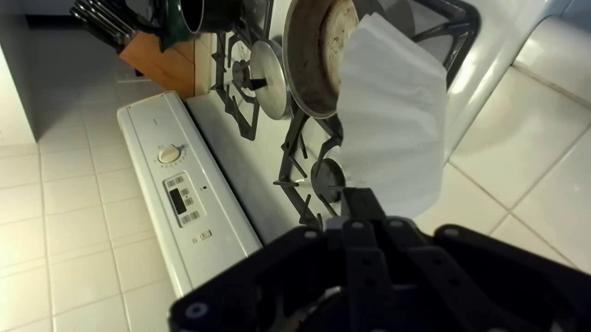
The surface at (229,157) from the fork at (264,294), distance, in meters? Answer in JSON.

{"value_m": null}

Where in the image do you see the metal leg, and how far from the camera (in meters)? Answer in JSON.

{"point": null, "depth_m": null}

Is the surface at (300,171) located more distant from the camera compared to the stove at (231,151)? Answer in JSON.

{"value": false}

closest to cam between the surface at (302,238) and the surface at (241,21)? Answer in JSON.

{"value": "surface at (302,238)"}

